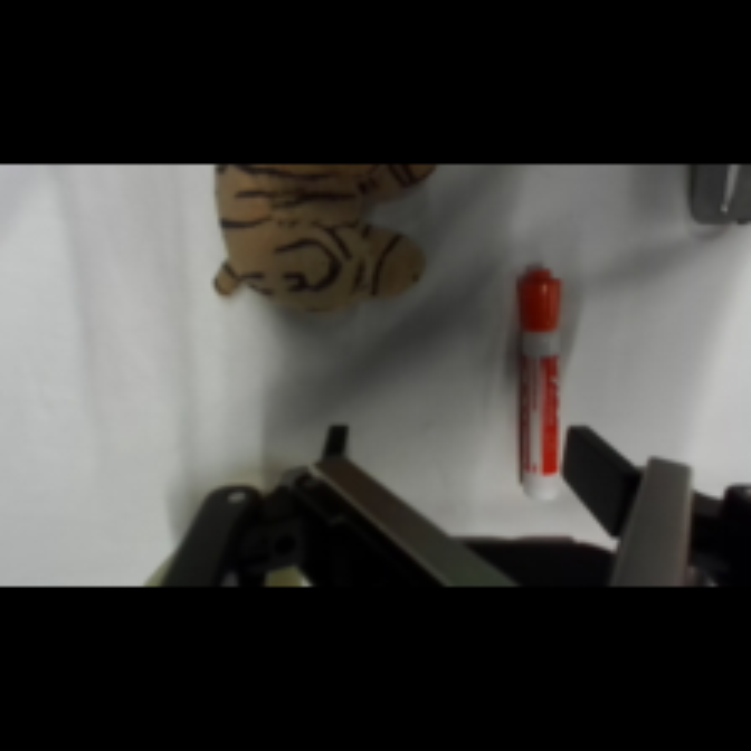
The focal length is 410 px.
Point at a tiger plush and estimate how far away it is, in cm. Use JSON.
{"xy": [320, 243], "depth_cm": 13.1}
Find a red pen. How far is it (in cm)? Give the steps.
Position in the image: (538, 387)
Edges: (538, 266), (538, 497)
Span in pixels = 497 - 266 = 231 px
True span ≈ 12.7 cm
Depth = focal length · true span / span in pixels = 410 · 12.7 / 231 = 22.5 cm
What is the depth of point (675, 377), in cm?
22.1
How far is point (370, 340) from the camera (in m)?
0.212
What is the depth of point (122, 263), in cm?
19.9
